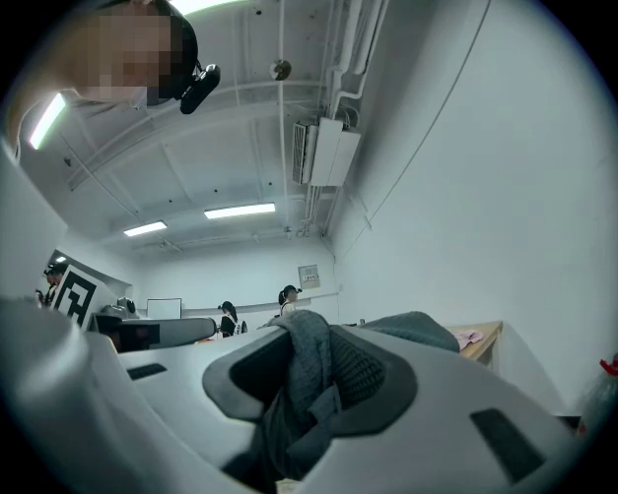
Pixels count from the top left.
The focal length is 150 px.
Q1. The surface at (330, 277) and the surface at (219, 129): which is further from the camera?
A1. The surface at (330, 277).

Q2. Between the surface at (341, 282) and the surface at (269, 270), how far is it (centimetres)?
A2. Approximately 172 cm.

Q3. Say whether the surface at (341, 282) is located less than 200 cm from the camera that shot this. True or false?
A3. false

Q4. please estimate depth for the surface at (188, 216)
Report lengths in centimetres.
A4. Close to 276 cm.

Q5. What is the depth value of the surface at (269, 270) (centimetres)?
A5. Roughly 348 cm from the viewpoint.

